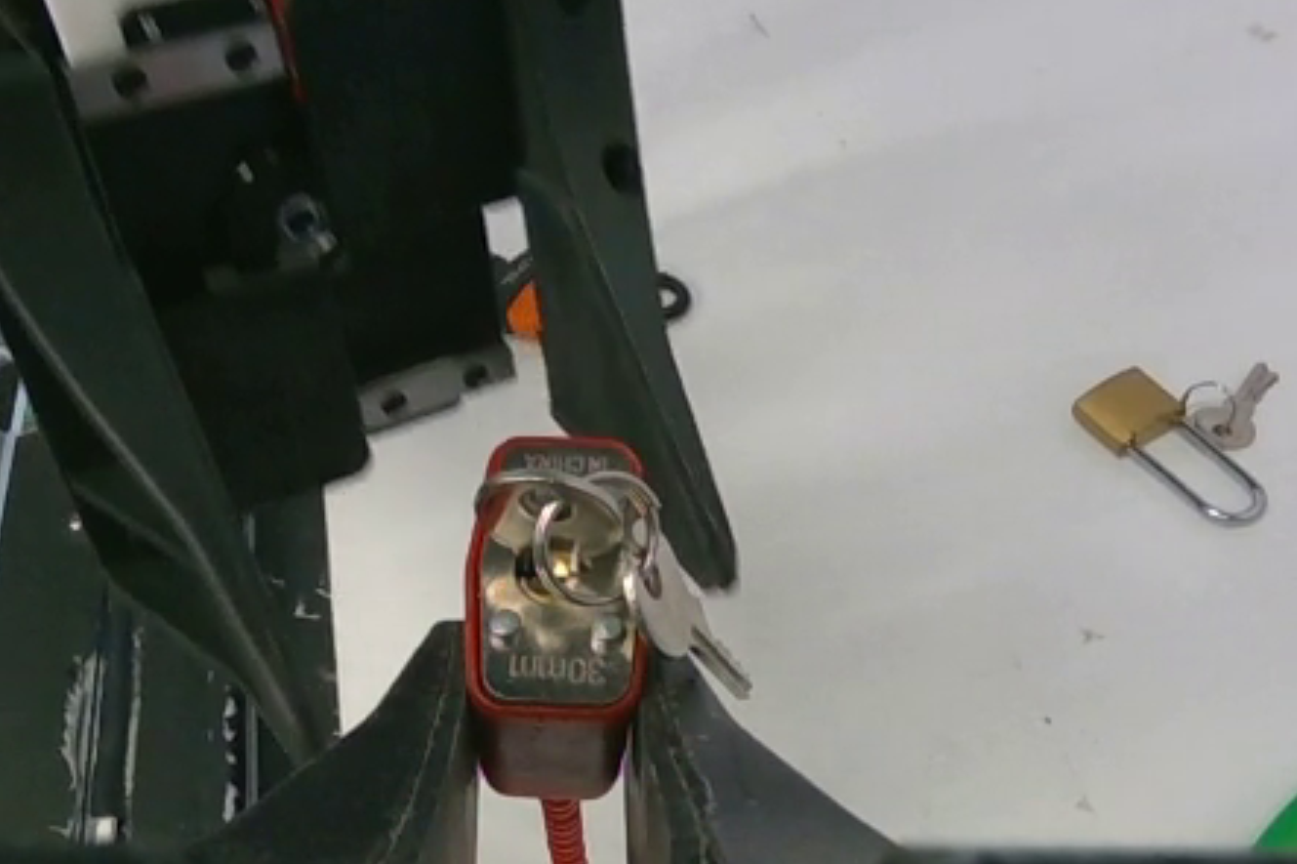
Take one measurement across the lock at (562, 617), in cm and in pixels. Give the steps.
True span ≈ 1.7 cm
Opposite edges: (466, 617), (630, 617)
Span in pixels = 630 - 466 = 164 px
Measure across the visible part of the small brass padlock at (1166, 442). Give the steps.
True span ≈ 7.3 cm
Opposite edges: (1096, 386), (1260, 518)
Span in pixels = √((1260 - 1096)² + (518 - 386)²) = 211 px
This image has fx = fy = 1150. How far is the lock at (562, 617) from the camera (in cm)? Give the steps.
Distance = focal length · true span / span in pixels = 1150 · 1.7 / 164 = 11.9 cm
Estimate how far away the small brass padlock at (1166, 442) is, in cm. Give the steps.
Distance = focal length · true span / span in pixels = 1150 · 7.3 / 211 = 39.8 cm
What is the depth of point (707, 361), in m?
0.509
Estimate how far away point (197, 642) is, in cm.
21.4
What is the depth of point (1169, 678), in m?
0.369
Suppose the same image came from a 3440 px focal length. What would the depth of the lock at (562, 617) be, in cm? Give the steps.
Distance = focal length · true span / span in pixels = 3440 · 1.7 / 164 = 35.7 cm
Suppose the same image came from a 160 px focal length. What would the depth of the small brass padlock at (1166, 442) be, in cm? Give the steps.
Distance = focal length · true span / span in pixels = 160 · 7.3 / 211 = 5.5 cm
